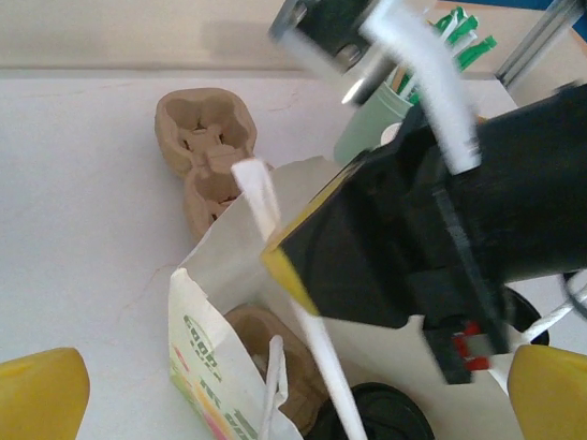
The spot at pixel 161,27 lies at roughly 22.8 inches from the camera.
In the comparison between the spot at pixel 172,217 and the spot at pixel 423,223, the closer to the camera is the spot at pixel 423,223.
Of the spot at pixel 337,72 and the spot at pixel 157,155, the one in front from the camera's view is the spot at pixel 337,72.
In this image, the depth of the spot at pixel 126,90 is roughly 22.5 inches.
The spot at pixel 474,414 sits 11.2 inches from the camera.
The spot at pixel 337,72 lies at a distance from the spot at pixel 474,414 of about 10.2 inches.
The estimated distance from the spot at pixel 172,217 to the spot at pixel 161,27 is 11.1 inches.
